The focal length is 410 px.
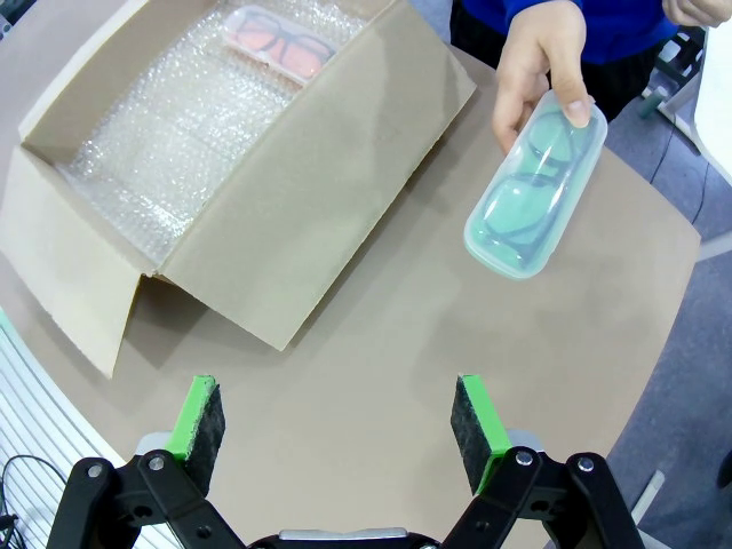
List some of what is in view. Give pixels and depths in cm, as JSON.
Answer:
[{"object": "open cardboard box", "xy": [310, 195], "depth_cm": 33.5}, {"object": "mint-green case", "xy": [536, 187], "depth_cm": 25.0}]

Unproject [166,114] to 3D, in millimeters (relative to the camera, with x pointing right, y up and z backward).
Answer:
(-229, 191, -407)

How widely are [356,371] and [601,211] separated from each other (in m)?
0.309

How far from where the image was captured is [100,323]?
303mm

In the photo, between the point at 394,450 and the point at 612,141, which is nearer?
the point at 394,450

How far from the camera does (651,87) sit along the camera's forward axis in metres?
1.395

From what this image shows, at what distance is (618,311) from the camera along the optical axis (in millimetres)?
378

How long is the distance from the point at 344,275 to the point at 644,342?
1.074ft

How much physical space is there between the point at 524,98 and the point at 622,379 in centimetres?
29.6

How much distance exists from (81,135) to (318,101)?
0.980 ft

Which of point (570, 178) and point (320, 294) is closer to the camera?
point (570, 178)

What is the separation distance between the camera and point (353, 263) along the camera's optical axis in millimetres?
387

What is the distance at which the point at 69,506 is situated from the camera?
65mm

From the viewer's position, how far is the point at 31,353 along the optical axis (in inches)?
15.25

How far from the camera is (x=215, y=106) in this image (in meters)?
0.407

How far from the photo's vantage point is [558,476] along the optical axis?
89 mm

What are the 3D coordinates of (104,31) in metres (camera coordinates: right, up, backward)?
(-0.309, 0.295, -0.351)

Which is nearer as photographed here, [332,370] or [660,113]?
[332,370]
